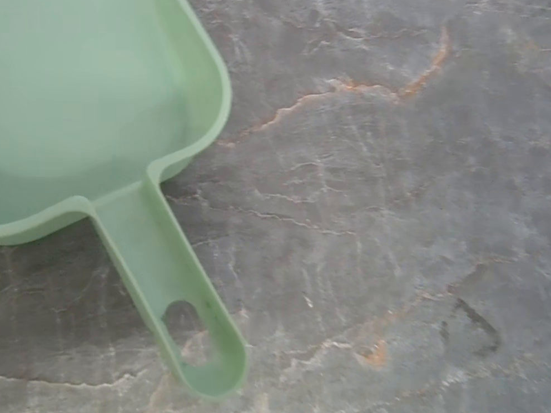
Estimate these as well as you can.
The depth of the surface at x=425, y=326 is 23.9 centimeters.
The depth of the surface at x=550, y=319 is 29.7 centimeters.
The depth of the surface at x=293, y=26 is 24.1 centimeters.
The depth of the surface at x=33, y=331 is 13.3 centimeters.
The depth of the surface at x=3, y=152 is 14.2 centimeters.
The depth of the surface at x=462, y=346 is 25.0 centimeters.
